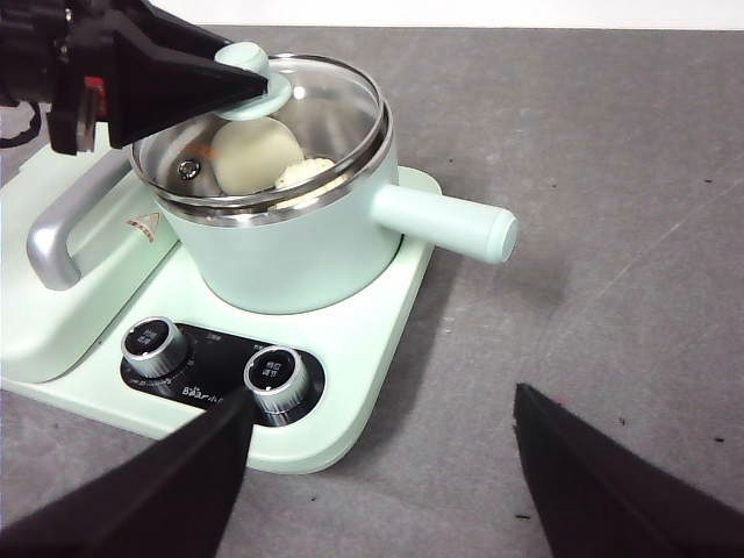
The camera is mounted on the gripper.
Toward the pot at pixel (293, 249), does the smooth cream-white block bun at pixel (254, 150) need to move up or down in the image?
down
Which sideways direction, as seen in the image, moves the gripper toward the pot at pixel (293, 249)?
left
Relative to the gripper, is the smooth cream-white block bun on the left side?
yep
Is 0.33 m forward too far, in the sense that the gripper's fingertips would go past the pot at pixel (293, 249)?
yep
